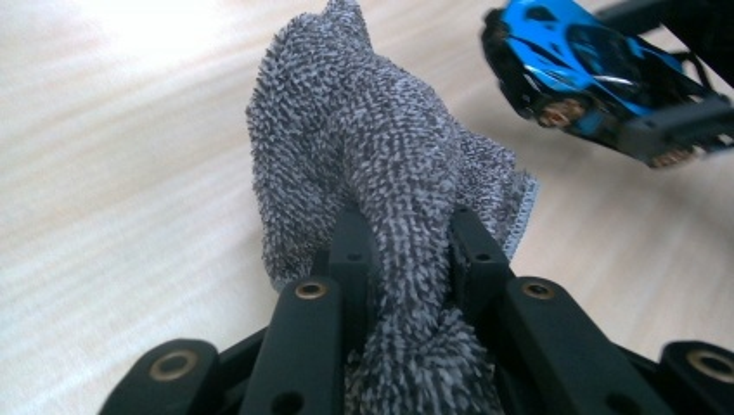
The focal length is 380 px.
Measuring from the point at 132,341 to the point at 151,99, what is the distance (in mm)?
112

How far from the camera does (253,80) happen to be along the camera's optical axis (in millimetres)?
204

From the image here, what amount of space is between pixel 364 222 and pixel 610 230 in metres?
0.223

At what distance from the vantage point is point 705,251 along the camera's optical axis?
264 millimetres

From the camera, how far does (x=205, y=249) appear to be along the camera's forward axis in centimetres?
16.1

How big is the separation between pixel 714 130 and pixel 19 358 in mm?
285

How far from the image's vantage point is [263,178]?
0.349ft

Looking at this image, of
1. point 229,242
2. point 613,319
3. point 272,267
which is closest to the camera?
point 272,267

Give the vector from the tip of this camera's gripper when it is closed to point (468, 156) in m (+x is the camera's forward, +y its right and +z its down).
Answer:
(0.007, 0.023, -0.024)

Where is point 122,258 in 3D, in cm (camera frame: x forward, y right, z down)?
(15.0, -9.9, 2.0)

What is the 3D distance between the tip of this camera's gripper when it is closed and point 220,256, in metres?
0.089

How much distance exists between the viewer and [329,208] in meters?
0.103

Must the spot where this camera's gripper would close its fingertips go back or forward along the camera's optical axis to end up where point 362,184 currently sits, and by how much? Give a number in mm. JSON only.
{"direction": "back", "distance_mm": 24}

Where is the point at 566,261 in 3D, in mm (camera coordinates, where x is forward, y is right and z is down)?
(221, 118, 32)

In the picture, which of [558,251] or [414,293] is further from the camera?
[558,251]

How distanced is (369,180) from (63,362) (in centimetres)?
13.1

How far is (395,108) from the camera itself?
0.095 m

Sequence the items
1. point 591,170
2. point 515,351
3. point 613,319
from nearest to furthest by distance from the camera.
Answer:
point 515,351 < point 613,319 < point 591,170

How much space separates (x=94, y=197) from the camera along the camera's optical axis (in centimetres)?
15.6

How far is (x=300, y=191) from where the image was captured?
105 mm

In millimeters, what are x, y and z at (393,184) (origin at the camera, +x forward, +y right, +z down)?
(85, 6, -5)

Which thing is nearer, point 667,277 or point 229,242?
point 229,242

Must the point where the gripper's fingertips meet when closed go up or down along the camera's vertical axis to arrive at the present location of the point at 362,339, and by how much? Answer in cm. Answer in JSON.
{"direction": "down", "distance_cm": 1.9}

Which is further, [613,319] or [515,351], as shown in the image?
[613,319]

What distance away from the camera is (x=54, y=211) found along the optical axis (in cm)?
14.9

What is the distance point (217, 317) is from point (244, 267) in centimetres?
2.3
